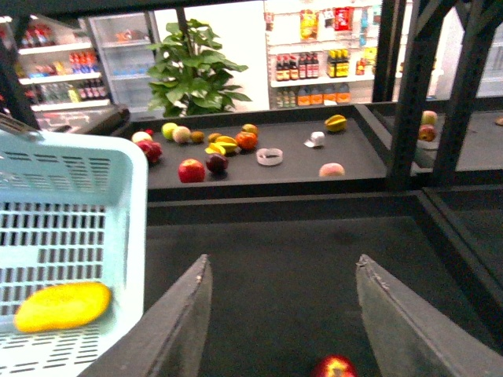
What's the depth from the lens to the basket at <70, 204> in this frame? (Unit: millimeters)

522 millimeters, roughly.

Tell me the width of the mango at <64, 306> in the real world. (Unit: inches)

It's about 2.5 inches across.

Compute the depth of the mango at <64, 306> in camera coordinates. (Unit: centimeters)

43.8 centimeters, roughly.

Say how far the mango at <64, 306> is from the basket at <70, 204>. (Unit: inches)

~6.6 inches

